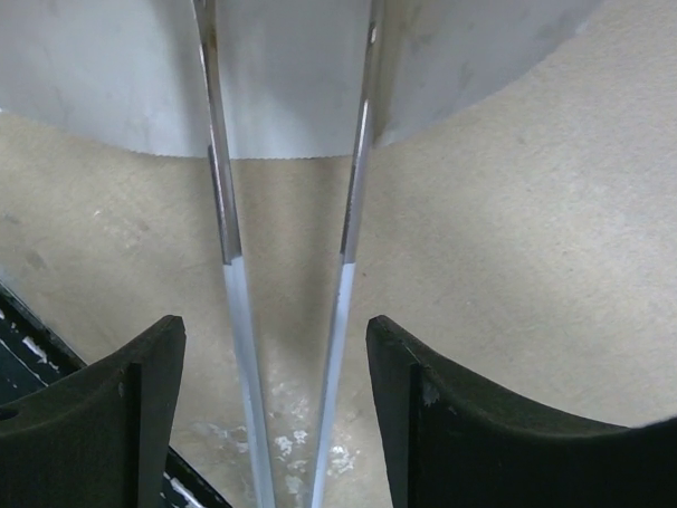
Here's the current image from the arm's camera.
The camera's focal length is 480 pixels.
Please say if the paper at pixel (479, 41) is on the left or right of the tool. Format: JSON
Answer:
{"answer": "right"}
